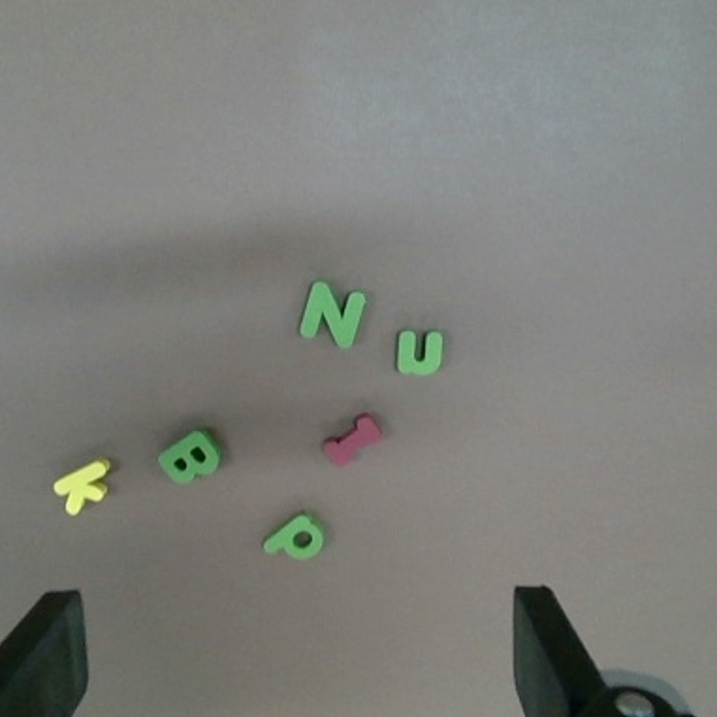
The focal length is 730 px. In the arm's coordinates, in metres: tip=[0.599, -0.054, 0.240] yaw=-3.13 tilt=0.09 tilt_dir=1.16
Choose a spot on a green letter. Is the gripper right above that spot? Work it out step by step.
Green letter: at (320, 311)
Going straight down, the gripper lands at: (341, 354)
Gap right in the picture ~ -0.011 m
Gap up in the picture ~ 0.024 m
Picture right, in the arm's axes = (cos(yaw), sin(yaw)) = (cos(-3.13), sin(-3.13)) = (-1.000, -0.012)
Picture up, in the arm's axes = (-sin(yaw), cos(yaw)) = (0.012, -1.000)
Move = gap right * picture right + gap up * picture up = -0.011 * (-1.000, -0.012) + 0.024 * (0.012, -1.000) = (0.011, -0.024) m
Target = tip + move = (0.599, -0.054) + (0.011, -0.024) = (0.610, -0.078) m
Length of the move = sqrt(0.011**2 + (-0.024)**2) = 0.026 m
Lined up (within 0.02 m)? 0.026 >= 0.02, so no
